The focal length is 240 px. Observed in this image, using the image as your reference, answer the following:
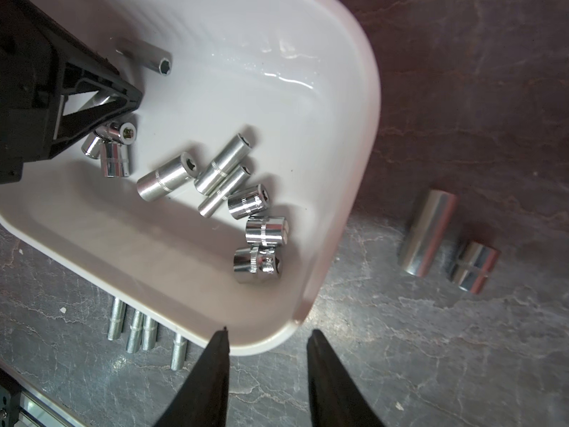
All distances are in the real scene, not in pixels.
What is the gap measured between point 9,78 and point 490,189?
0.823 feet

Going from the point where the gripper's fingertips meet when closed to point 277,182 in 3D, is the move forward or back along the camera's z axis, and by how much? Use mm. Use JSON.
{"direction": "forward", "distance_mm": 78}

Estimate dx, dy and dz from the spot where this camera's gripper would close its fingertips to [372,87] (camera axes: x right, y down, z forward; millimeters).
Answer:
(41, -95, -1)

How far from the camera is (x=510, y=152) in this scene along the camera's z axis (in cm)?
14.5

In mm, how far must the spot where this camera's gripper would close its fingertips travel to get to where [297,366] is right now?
117

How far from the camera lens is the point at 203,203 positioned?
0.180 metres

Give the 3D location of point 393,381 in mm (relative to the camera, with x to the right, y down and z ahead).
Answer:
(75, 110, 177)

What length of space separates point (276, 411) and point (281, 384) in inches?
0.98

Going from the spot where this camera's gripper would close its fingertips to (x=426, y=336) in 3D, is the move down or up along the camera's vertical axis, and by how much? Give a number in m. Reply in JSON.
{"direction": "down", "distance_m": 0.026}

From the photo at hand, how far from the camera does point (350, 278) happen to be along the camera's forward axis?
17.3 cm

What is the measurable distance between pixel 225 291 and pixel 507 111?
197 millimetres

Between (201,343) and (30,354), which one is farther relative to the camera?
(30,354)

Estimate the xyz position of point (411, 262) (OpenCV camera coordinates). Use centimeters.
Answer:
(7.4, 2.7, 15.0)

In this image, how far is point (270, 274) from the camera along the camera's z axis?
0.166 m

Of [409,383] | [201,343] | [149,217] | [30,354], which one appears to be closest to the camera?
[201,343]

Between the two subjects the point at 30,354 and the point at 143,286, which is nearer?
the point at 143,286

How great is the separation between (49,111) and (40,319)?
266mm

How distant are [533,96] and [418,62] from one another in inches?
2.36

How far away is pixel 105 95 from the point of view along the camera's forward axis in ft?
0.570

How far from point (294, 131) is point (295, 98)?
0.021 m

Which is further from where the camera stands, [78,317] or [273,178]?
[78,317]

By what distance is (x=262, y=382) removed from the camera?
20.1 cm

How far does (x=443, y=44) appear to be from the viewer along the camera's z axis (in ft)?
0.472

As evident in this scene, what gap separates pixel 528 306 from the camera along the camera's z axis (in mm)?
154

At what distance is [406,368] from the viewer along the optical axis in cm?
17.4

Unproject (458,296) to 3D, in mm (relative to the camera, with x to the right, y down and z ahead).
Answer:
(107, 48, 160)

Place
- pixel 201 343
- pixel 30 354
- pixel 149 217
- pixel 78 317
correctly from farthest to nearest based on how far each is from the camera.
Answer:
pixel 30 354 > pixel 78 317 > pixel 149 217 > pixel 201 343
